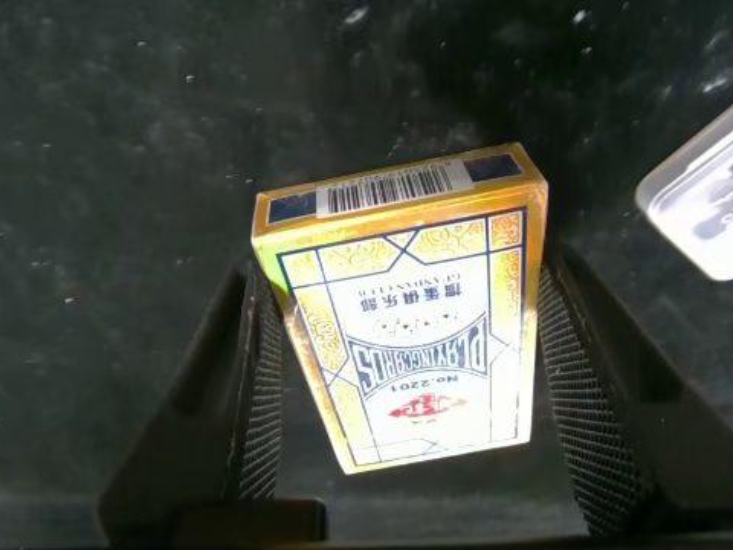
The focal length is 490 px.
* **the spot at (74, 266) depth:** 11.8 cm.
* **the spot at (509, 251) depth:** 10.8 cm.
* **the spot at (287, 265) depth:** 10.5 cm.
* **the spot at (674, 289) depth:** 14.2 cm.
* **the spot at (657, 26) depth:** 9.5 cm.
* **the spot at (211, 280) depth:** 12.5 cm.
